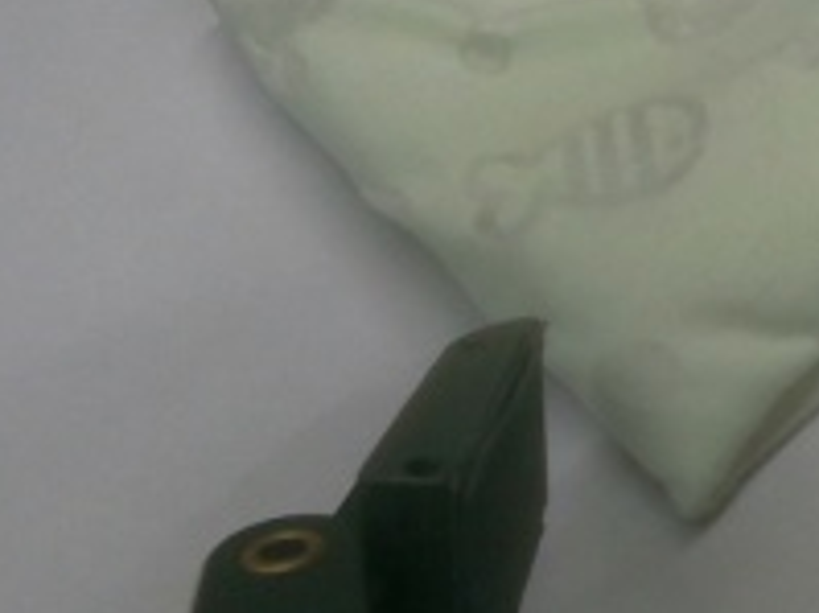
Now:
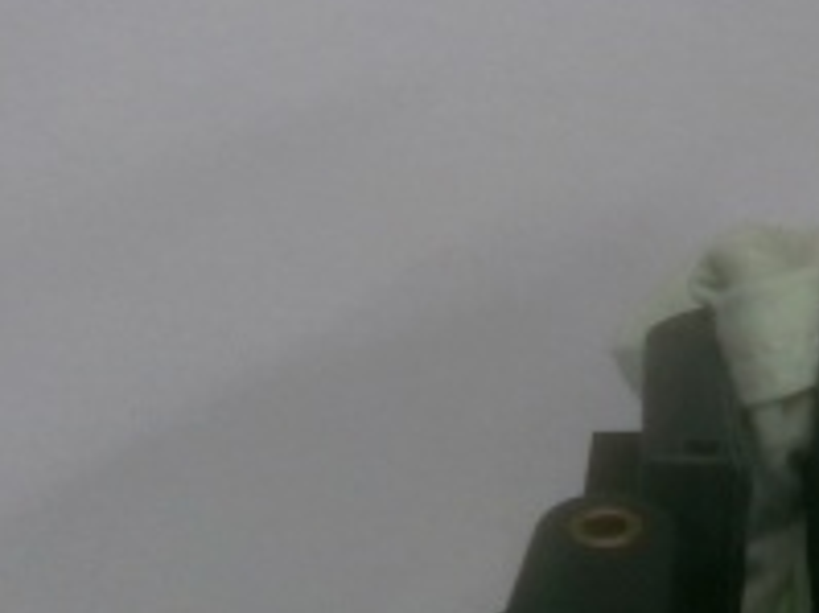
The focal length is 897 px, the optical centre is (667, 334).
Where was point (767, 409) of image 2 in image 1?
moved
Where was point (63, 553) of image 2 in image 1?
out of view
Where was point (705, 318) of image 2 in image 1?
moved
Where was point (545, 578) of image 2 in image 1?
on the gripper
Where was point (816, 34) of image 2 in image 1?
out of view
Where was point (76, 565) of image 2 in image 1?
out of view
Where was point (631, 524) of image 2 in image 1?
on the gripper
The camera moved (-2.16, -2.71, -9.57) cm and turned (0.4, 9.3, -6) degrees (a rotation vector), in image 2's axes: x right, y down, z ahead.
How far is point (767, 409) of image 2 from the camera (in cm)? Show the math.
Match in image 1: it moved, so can't triangulate
Estimated depth ≈ 9.6 cm
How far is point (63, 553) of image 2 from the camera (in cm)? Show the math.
Match in image 1: out of view, so can't triangulate
Estimated depth ≈ 18.8 cm
